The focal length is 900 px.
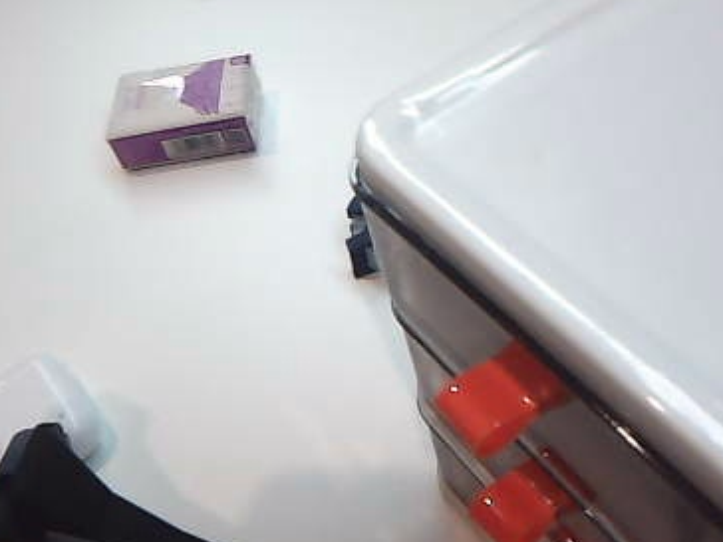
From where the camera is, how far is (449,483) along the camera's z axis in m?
0.317

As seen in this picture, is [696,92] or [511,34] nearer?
[696,92]

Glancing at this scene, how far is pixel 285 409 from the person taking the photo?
1.185 feet

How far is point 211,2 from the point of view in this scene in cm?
58.5

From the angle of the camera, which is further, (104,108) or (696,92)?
(104,108)

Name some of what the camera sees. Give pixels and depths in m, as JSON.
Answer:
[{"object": "purple-and-white box", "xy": [185, 118], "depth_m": 0.458}]

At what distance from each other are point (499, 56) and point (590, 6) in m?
0.028

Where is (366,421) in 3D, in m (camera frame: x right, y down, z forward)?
(0.002, 0.059, 0.351)

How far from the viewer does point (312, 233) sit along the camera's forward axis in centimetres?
42.5

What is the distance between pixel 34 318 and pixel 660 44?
314 millimetres

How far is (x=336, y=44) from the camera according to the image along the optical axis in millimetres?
526

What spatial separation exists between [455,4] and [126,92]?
0.197m

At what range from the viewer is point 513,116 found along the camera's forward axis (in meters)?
0.208

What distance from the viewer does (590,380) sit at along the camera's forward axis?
16.6 cm

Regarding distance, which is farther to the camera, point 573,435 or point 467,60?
point 467,60

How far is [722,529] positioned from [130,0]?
0.553 meters

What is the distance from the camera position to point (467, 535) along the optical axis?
0.314 meters

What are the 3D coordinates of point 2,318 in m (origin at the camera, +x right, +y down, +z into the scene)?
(-0.172, 0.023, 0.426)
